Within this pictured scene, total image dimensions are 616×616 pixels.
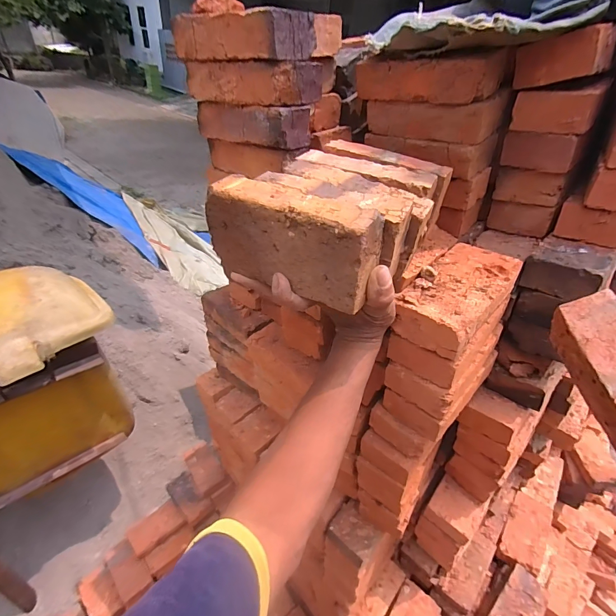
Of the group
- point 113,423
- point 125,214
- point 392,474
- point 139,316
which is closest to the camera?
point 392,474

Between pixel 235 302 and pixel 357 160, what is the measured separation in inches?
15.16

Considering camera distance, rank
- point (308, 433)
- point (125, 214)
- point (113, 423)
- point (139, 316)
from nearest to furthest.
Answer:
point (308, 433)
point (113, 423)
point (139, 316)
point (125, 214)

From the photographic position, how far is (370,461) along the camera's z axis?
0.501 meters

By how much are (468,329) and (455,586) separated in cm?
68.5

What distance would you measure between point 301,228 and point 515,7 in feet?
1.217

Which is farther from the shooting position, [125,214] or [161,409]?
[125,214]

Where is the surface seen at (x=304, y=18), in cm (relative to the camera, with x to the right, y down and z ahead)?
(-0.3, -29.2, 35.2)

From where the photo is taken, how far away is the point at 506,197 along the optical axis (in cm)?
46.6

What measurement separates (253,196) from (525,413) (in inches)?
19.44

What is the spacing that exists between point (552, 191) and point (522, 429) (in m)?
0.338

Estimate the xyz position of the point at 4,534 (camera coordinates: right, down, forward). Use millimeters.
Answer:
(-798, 596, 912)

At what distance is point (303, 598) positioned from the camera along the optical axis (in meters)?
1.060

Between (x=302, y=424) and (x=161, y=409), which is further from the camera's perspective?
(x=161, y=409)

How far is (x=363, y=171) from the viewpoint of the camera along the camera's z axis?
1.185 ft

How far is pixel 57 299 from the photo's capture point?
28.18 inches

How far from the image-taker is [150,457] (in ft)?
4.283

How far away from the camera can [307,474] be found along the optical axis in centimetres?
32.0

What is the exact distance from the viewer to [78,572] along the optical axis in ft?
3.360

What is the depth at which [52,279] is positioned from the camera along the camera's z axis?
29.25 inches

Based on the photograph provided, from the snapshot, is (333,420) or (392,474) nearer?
(333,420)

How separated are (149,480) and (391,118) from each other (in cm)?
134.0

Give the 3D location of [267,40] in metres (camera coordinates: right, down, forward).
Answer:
(-0.038, -0.255, 0.332)
